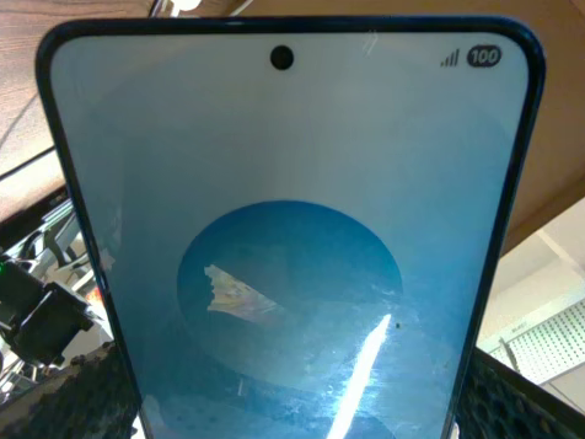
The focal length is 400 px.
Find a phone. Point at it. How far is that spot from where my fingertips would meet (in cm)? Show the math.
Where the fingertips would meet: at (300, 363), depth ≈ 9.5 cm
Phone: at (291, 149), depth ≈ 6.8 cm
Ahead = object depth - fingertip depth = 6.8 - 9.5 = -2.7 cm
Right of the fingertips ≈ -0.1 cm
Down from the fingertips ≈ -4.6 cm
Straight-line distance = √(ahead² + right² + down²) = √((-2.7)² + (-0.1)² + (-4.6)²) = 5.3 cm
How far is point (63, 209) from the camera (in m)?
0.595
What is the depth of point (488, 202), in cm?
7.0
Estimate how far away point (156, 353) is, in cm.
8.8
